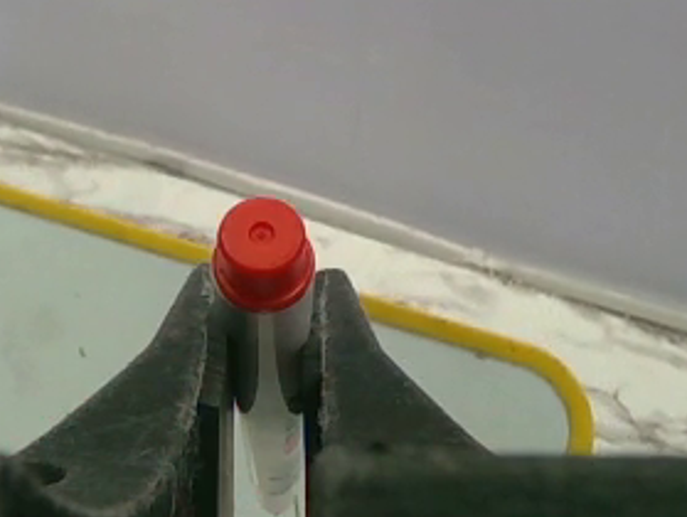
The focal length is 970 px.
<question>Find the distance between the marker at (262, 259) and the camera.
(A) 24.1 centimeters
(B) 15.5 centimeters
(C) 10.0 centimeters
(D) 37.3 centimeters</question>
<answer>(C) 10.0 centimeters</answer>
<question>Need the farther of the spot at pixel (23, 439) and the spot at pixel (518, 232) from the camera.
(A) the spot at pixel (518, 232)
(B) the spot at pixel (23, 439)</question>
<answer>(A) the spot at pixel (518, 232)</answer>
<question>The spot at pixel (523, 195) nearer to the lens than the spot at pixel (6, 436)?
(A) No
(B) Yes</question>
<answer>(A) No</answer>
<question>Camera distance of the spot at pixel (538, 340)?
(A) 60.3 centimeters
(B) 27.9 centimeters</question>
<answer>(A) 60.3 centimeters</answer>
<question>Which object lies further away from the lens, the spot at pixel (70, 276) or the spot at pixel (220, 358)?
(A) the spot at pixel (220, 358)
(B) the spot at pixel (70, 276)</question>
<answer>(B) the spot at pixel (70, 276)</answer>
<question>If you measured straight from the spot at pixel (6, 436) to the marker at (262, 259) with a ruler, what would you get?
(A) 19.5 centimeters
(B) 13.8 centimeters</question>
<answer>(A) 19.5 centimeters</answer>
